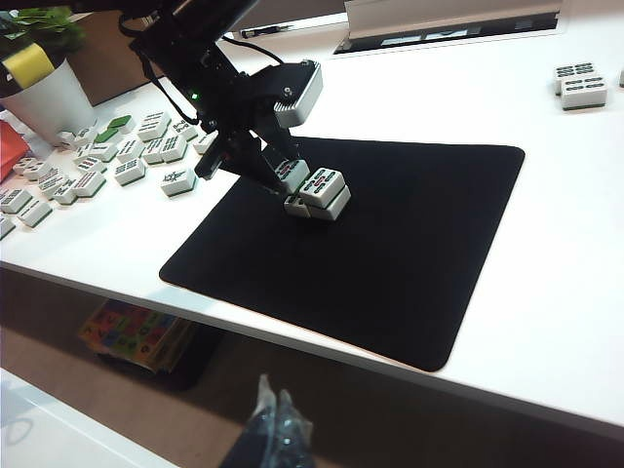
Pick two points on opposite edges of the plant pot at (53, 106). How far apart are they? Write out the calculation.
Physical size ≈ 13.4 cm
Edges: (25, 124), (82, 90)
Apparent size = √((82 - 25)² + (124 - 90)²) = 66 px
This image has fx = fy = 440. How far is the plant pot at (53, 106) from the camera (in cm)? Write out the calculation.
Distance from the camera = focal length · physical size / apparent size = 440 · 13.4 / 66 = 89.3 cm
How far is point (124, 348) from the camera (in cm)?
131.6
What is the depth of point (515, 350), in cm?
34.6
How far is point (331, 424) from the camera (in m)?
1.178
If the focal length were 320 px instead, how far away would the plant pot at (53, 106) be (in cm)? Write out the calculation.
Distance from the camera = focal length · physical size / apparent size = 320 · 13.4 / 66 = 65.0 cm
